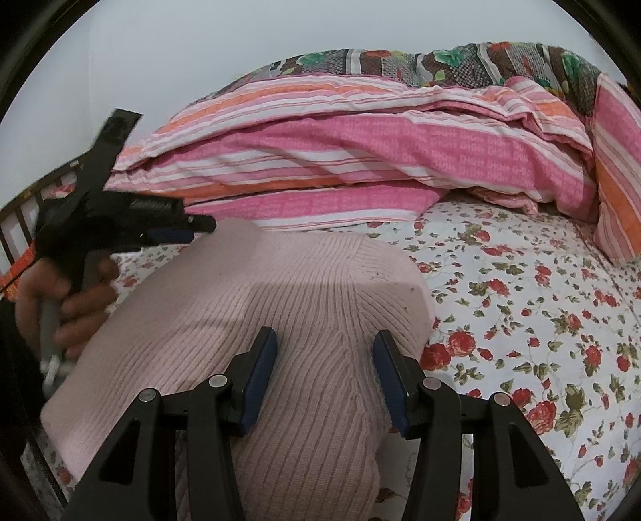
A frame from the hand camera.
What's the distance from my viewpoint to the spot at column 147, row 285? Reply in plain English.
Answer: The distance from the camera to the spot at column 147, row 285 is 16.7 centimeters.
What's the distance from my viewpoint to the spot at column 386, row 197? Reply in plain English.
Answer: The distance from the camera to the spot at column 386, row 197 is 30.9 centimeters.
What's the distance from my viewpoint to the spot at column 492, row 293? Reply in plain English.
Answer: The distance from the camera to the spot at column 492, row 293 is 16.6 centimeters.
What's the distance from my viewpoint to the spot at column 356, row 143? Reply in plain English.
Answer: The distance from the camera to the spot at column 356, row 143 is 28.2 centimeters.
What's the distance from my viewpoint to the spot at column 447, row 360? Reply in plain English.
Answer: The distance from the camera to the spot at column 447, row 360 is 12.7 centimeters.
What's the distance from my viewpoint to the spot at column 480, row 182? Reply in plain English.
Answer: The distance from the camera to the spot at column 480, row 182 is 26.6 centimeters.
